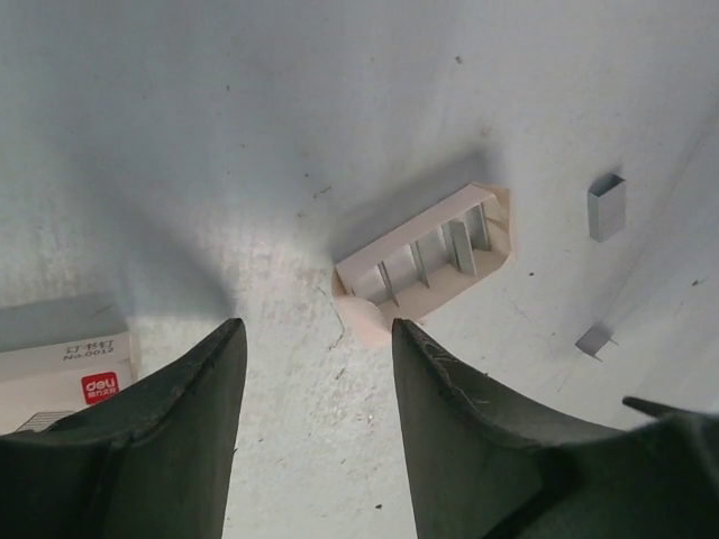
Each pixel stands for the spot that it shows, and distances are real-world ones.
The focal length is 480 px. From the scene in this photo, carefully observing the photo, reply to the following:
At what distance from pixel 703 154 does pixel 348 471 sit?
211mm

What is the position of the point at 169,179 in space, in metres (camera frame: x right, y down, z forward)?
(-0.048, -0.023, 0.117)

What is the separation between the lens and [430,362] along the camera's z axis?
10.5cm

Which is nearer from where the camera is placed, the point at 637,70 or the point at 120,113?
the point at 120,113

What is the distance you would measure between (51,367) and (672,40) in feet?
0.697

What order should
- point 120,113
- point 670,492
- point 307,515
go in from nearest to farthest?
1. point 670,492
2. point 120,113
3. point 307,515

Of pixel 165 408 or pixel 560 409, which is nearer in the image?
pixel 165 408

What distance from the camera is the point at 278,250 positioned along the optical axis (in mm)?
144

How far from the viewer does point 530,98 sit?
0.503 feet

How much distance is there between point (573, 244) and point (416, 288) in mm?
79

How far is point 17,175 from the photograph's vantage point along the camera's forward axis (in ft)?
0.332

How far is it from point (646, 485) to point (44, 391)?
12.6 cm

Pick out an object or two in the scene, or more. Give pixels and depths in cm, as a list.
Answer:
- white labelled staple box (12, 375): 11.1 cm
- small pale-pink stapler (422, 252): 16.8 cm

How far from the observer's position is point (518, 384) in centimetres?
26.0

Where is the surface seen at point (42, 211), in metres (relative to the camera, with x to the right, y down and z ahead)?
(-0.075, -0.014, 0.107)

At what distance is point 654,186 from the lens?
0.210 meters

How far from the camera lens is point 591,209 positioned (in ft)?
0.644

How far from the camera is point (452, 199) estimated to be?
0.528 ft
